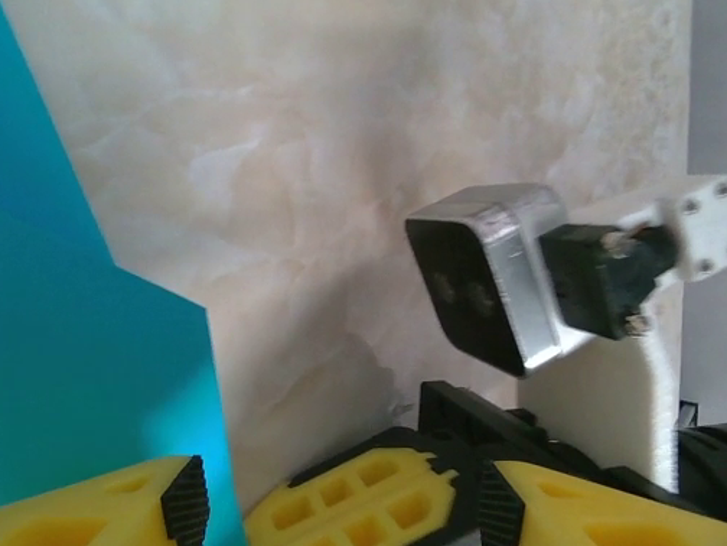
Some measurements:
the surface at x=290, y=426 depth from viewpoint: 15.4 cm.
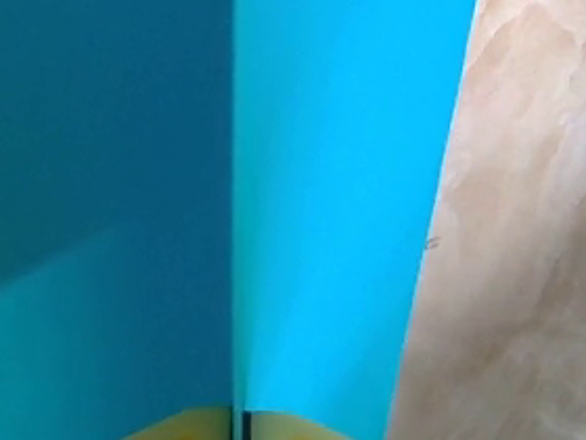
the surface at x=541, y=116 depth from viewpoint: 19.1 cm.
